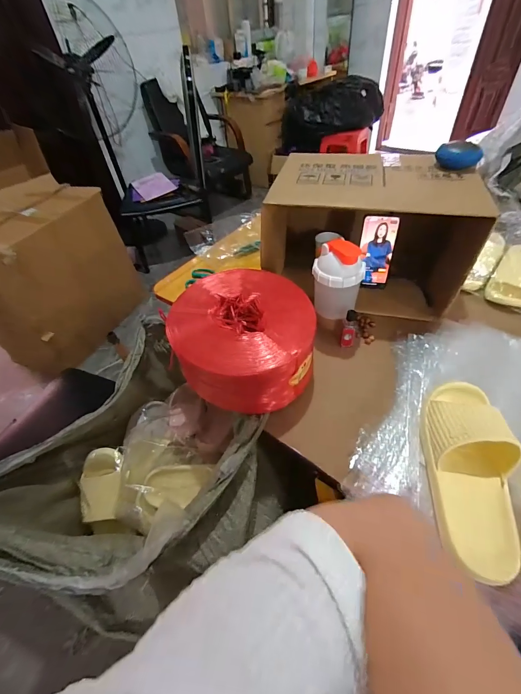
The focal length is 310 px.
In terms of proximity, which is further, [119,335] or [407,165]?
[119,335]

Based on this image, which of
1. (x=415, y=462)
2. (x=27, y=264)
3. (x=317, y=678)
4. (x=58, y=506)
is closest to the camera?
(x=317, y=678)

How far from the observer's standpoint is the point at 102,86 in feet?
6.734

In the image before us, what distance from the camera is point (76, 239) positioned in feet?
5.139

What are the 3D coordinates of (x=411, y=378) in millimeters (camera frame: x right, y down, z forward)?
(270, 56, 550)

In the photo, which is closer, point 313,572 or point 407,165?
point 313,572

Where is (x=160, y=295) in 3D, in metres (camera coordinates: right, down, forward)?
(-0.283, -0.146, 0.877)

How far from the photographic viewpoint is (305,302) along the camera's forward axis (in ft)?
1.853

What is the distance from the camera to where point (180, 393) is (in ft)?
2.639

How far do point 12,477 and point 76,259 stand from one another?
4.495 ft

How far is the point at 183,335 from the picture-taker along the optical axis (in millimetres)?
554

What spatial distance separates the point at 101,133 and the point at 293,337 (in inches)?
102.60

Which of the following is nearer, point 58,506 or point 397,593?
point 397,593

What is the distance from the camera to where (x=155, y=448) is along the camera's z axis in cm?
69.1

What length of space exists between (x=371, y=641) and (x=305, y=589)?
0.122ft

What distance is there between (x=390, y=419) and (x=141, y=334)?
60.5 cm

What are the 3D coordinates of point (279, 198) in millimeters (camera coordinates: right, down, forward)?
(35, -278, 578)

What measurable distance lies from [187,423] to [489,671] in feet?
2.157

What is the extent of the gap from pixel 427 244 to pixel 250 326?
49.8 centimetres

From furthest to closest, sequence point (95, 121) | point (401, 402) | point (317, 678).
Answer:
point (95, 121)
point (401, 402)
point (317, 678)

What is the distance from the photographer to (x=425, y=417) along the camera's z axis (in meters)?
0.481

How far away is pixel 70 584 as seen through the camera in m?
0.440

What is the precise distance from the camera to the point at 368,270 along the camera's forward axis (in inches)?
28.43
